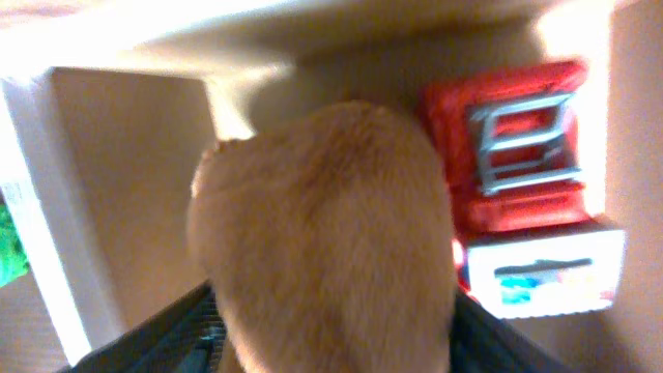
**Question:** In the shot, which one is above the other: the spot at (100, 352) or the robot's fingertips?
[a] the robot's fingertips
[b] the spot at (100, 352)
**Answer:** [a] the robot's fingertips

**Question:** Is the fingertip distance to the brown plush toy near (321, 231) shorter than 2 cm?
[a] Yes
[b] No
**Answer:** [b] No

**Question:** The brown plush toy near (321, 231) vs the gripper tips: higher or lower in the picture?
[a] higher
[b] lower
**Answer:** [a] higher

